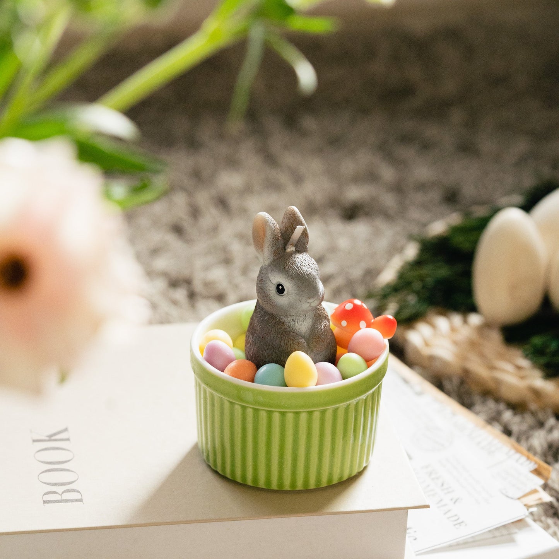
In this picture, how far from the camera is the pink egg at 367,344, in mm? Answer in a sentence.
The pink egg at 367,344 is at a depth of 428 mm.
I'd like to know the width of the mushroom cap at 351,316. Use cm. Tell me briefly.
The mushroom cap at 351,316 is roughly 1.9 cm across.
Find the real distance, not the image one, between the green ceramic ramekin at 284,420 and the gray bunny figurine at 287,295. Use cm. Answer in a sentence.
Going straight from the green ceramic ramekin at 284,420 to the gray bunny figurine at 287,295 covers 5.2 cm.
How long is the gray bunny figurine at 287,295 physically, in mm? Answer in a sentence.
The longest measurement of the gray bunny figurine at 287,295 is around 67 mm.
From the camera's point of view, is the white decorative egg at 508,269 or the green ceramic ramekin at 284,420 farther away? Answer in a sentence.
Of the green ceramic ramekin at 284,420 and the white decorative egg at 508,269, the one sitting further away is the white decorative egg.
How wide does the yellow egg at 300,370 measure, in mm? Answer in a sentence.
A gripper closing on the yellow egg at 300,370 needs an opening of about 15 mm.
